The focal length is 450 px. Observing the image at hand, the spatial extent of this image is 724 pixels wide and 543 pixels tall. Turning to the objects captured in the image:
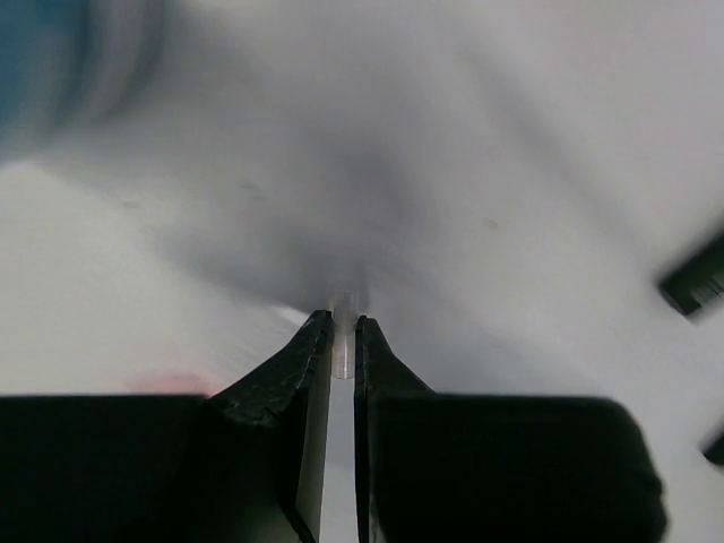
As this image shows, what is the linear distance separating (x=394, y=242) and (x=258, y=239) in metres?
0.044

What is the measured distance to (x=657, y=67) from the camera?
0.134 meters

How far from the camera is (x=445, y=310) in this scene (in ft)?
0.535

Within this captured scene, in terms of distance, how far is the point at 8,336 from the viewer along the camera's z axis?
0.457 feet

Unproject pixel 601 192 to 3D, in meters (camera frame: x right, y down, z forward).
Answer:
(0.082, -0.028, 0.151)

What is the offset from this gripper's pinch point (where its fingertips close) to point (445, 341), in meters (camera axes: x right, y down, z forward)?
(0.038, 0.008, 0.021)

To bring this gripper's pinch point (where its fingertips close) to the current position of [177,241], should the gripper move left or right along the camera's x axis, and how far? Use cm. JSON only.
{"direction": "left", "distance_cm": 5.0}

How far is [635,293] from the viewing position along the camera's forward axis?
0.175m

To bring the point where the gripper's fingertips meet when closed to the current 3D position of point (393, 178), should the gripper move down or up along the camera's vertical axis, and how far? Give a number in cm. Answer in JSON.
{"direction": "up", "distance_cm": 4.6}

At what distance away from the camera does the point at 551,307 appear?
6.73 inches

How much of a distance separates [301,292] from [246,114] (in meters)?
0.058

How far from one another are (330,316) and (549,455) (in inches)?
4.84

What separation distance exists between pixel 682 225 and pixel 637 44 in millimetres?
71

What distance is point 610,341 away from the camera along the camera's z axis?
18.5 cm

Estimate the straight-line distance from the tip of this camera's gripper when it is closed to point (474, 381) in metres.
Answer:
0.068

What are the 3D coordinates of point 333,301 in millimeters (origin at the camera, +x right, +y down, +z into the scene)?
(-10, 9, 153)

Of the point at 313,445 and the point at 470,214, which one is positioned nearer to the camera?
the point at 313,445

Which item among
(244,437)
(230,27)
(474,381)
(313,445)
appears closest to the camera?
(244,437)

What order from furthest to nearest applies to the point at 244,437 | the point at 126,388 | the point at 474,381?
the point at 474,381, the point at 126,388, the point at 244,437

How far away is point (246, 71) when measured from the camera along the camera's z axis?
0.116 m

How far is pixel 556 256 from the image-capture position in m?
0.160

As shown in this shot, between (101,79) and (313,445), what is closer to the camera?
(313,445)

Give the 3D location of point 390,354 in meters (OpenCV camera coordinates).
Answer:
(0.007, 0.019, 0.105)

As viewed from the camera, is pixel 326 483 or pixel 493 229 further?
pixel 493 229

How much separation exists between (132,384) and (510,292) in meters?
0.140

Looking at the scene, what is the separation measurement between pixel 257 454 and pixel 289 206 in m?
0.096

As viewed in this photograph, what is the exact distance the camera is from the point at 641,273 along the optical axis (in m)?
0.171
